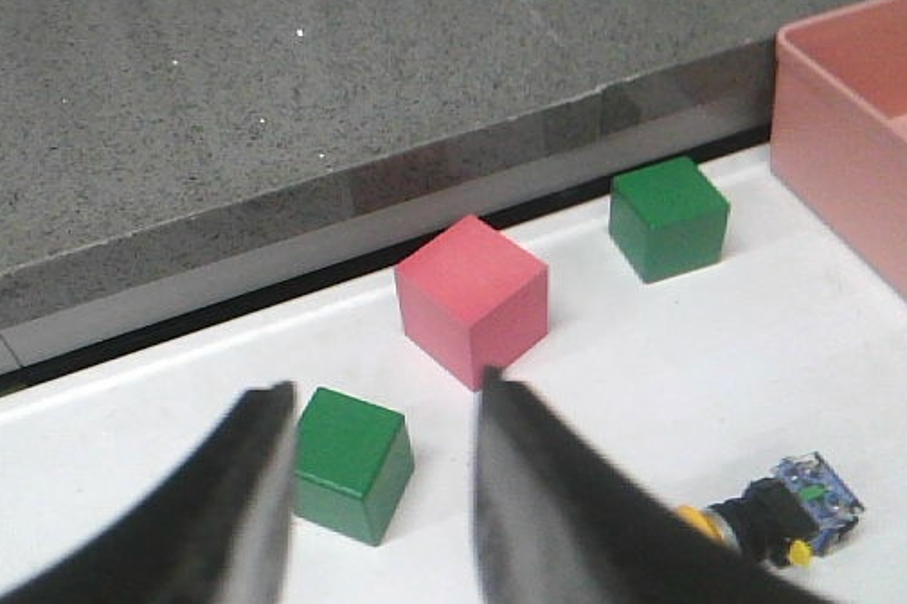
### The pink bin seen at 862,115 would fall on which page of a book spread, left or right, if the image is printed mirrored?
Left.

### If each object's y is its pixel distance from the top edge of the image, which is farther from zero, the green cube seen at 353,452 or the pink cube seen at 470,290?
The green cube.

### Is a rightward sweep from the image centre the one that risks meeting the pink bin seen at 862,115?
Yes.

